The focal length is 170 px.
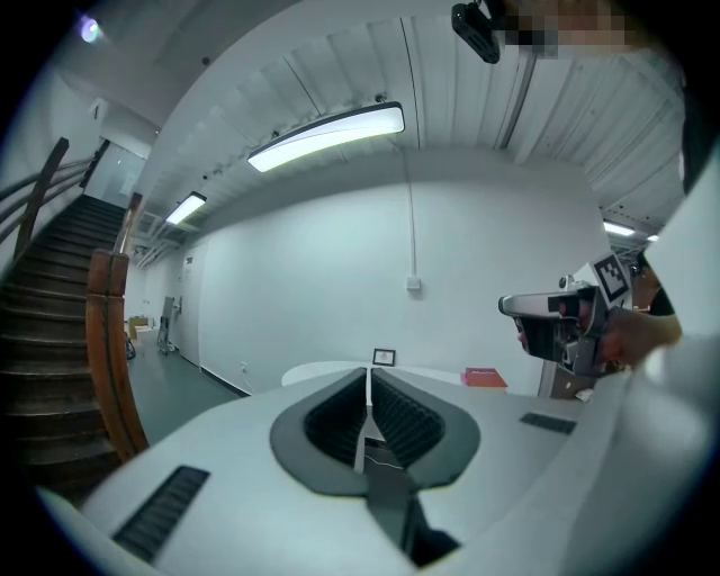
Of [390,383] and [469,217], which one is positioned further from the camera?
[469,217]

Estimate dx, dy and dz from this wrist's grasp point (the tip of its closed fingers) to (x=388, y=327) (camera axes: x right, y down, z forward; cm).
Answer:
(18.2, 23.9, 107.7)

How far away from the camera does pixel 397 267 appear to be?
122.2cm

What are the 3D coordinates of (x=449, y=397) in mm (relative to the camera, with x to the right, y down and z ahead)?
(40, 51, 65)

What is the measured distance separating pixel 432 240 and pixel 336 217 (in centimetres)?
82.8

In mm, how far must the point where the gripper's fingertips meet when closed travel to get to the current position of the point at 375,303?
1134

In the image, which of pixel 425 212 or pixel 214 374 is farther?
pixel 214 374

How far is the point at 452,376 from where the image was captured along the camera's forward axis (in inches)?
35.06

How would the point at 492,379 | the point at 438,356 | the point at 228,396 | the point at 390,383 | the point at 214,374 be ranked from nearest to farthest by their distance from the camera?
the point at 390,383 < the point at 492,379 < the point at 438,356 < the point at 228,396 < the point at 214,374

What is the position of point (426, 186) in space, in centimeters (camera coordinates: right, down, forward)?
(52.9, -82.6, 122.2)

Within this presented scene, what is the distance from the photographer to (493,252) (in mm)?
1025

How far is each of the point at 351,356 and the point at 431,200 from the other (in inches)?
53.52

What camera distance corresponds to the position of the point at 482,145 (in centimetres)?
109.7

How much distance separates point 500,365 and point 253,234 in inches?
104.01

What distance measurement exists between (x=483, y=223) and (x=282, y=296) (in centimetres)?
178.6

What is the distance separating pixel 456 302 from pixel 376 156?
1.483m

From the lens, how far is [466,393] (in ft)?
0.219

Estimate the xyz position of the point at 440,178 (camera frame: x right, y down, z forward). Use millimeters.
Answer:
(647, -902, 1194)

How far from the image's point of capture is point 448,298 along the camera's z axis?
1.088 metres

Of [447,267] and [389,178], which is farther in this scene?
[389,178]

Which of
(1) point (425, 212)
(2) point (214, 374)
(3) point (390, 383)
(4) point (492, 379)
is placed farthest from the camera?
(2) point (214, 374)

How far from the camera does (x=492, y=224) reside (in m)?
1.042

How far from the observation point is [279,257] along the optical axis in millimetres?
1576

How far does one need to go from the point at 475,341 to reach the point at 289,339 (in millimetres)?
1484

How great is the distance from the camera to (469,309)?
103.5 cm

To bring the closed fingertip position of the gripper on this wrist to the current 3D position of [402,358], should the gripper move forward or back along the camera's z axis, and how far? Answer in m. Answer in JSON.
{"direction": "forward", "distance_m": 1.020}

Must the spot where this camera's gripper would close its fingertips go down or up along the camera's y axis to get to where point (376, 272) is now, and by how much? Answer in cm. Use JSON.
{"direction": "up", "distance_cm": 16.1}
